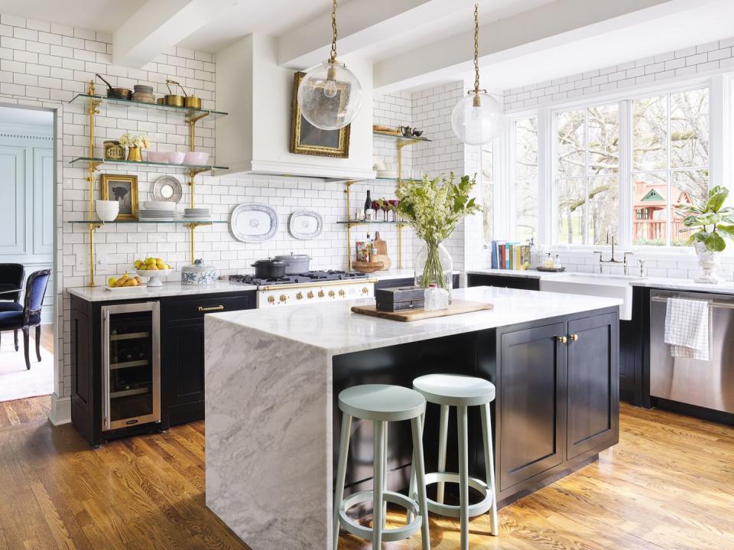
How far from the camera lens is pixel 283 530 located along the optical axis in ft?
8.01

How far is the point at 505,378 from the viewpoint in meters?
2.86

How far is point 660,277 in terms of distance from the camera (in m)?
5.22

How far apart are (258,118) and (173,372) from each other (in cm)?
209

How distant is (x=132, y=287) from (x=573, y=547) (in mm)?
3356

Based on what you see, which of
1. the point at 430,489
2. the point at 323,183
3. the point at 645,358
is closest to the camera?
the point at 430,489

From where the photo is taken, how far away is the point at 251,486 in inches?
105

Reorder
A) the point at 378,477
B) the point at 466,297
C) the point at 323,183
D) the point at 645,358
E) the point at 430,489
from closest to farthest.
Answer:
the point at 378,477 → the point at 430,489 → the point at 466,297 → the point at 645,358 → the point at 323,183

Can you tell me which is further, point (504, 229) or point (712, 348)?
point (504, 229)

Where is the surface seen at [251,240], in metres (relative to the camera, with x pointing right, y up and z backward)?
(-1.05, 0.31, -5.36)

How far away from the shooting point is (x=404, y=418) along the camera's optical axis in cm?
229

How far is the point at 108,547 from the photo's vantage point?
104 inches

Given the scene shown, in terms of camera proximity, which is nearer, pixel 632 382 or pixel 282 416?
pixel 282 416

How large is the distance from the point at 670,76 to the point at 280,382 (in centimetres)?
447

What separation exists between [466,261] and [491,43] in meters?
2.20

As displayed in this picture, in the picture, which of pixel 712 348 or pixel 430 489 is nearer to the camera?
pixel 430 489

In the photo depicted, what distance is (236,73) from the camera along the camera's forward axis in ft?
16.0

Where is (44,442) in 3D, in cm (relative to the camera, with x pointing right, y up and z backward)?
(-219, -114, -399)

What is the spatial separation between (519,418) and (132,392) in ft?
8.76

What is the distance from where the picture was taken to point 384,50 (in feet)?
17.3

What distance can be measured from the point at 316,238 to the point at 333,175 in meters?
0.77

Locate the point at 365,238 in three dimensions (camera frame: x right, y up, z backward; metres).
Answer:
(-0.01, 0.39, -6.20)

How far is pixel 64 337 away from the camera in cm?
445
